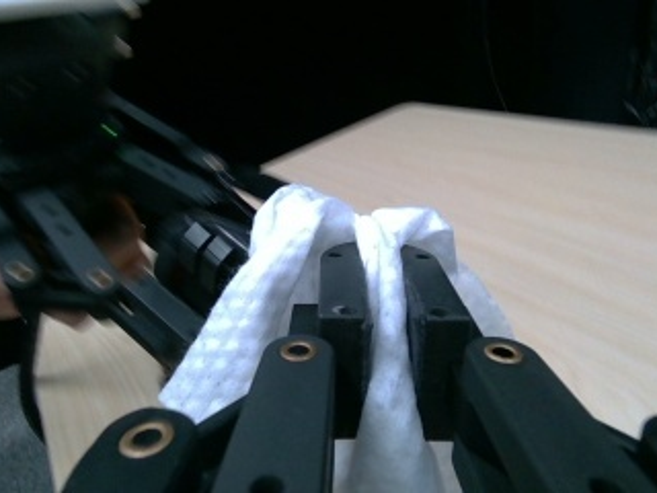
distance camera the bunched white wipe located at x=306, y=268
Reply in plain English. The camera's distance to the bunched white wipe located at x=306, y=268 comes out to 9.8 cm.
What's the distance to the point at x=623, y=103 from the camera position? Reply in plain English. The camera is separated from the point at x=623, y=103 by 148.0 cm.
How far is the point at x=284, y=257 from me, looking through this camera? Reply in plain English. The point at x=284, y=257 has a depth from the camera of 9.1 cm.
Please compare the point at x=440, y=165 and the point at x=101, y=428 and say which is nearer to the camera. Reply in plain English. Between the point at x=440, y=165 and the point at x=101, y=428, the lens is nearest to the point at x=101, y=428.
